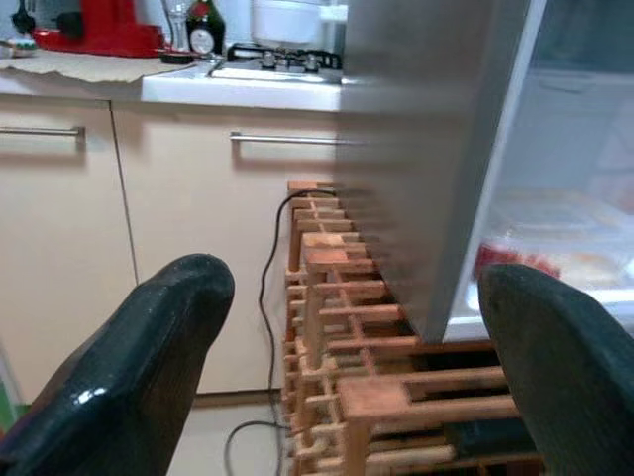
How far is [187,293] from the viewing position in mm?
76

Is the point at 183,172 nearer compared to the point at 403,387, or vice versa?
the point at 403,387

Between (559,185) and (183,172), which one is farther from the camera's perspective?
(183,172)

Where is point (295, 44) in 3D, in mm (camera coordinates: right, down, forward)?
(-58, -441, 909)

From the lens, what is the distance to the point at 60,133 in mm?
633

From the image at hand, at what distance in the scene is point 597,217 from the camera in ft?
1.430

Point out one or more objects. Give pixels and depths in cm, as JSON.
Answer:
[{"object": "gas hob", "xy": [273, 61], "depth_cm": 74.9}]

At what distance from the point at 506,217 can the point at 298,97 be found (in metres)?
0.397

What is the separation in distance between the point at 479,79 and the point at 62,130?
0.640m

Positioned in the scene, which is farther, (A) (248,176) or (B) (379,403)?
(A) (248,176)

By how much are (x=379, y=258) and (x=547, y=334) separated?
0.404m

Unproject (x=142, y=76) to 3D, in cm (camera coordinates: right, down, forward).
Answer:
(-28.0, -25.1, 62.1)

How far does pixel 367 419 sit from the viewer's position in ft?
0.999

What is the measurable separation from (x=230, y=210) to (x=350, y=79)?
1.048 ft

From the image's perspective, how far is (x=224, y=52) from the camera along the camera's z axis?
39.46 inches

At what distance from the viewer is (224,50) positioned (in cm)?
100.3

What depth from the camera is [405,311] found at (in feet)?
1.315

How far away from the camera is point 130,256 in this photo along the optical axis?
2.501 ft
